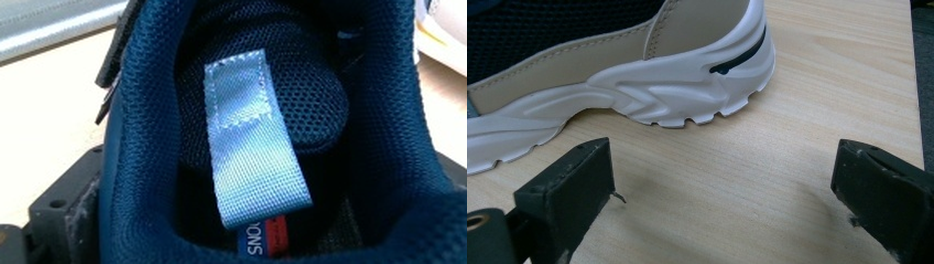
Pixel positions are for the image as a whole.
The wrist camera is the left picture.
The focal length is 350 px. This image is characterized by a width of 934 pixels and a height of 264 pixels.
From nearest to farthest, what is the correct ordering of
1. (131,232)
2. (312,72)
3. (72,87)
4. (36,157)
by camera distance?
(131,232) < (312,72) < (36,157) < (72,87)

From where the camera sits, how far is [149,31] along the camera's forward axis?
0.068 meters

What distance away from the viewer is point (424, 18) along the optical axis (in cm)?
17.8

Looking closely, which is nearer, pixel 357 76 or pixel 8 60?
pixel 357 76

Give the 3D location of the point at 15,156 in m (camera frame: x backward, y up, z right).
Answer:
(-0.152, -0.011, -0.097)

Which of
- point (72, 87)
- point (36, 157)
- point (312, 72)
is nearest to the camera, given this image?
point (312, 72)

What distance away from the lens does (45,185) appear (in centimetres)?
14.5

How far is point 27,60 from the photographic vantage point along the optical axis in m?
0.183

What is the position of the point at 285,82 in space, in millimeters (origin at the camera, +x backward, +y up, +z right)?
(-82, 11, 12)

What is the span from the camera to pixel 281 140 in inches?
2.89

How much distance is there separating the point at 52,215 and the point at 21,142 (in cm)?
10.6

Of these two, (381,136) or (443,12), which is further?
(443,12)

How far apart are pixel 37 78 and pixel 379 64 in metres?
0.167

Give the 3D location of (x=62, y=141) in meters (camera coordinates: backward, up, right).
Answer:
(-0.157, -0.004, -0.078)

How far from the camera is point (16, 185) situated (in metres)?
0.145

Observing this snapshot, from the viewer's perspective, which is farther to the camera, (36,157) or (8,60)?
(8,60)

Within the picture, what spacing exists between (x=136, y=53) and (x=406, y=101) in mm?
56

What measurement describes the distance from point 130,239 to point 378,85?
0.059 meters

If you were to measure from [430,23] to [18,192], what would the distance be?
20.7 centimetres

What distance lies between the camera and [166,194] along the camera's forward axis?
2.79 inches

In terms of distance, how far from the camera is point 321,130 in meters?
0.077

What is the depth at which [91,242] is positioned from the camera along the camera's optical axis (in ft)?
0.243

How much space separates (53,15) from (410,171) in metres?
0.197
